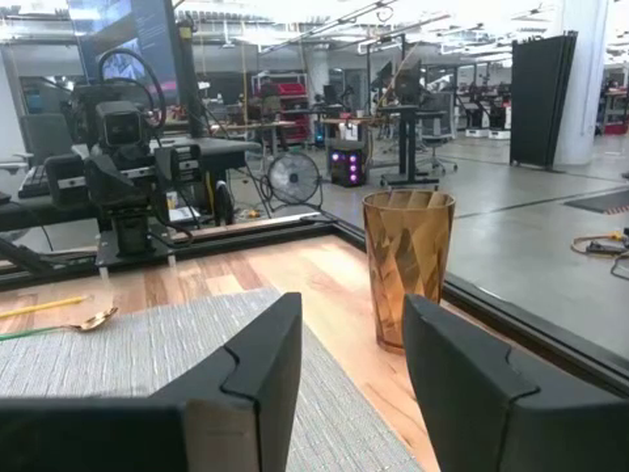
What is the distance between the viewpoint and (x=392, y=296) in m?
0.409

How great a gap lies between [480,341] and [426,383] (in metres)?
0.018

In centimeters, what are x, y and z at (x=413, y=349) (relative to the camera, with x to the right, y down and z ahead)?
(2.2, 2.6, 9.5)

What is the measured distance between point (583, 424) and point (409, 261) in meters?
0.351

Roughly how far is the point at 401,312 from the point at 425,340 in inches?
12.71

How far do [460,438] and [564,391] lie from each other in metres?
0.022

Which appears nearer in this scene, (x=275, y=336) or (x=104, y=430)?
(x=104, y=430)

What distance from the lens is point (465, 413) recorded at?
0.071 metres

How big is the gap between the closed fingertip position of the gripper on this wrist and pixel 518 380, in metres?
0.051

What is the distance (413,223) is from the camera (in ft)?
1.231

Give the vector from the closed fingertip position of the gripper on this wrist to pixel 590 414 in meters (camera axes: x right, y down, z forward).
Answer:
(0.019, 0.000, -0.065)

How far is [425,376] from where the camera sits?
0.293 feet

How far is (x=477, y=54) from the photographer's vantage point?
5067 millimetres

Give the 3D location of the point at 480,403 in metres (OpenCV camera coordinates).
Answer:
(0.026, 0.027, 0.067)

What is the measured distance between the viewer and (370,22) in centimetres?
481.7

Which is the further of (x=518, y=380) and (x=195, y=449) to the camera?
(x=518, y=380)

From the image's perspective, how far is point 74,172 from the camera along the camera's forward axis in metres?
0.508

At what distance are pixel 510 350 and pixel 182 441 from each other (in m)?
0.059

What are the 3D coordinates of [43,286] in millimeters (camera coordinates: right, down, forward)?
(-360, 67, 557)

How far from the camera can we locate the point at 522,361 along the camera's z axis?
6.9 centimetres

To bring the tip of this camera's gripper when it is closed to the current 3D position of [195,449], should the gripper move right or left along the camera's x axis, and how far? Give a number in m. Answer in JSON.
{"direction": "left", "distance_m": 0.021}

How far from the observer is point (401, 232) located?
38.2 centimetres
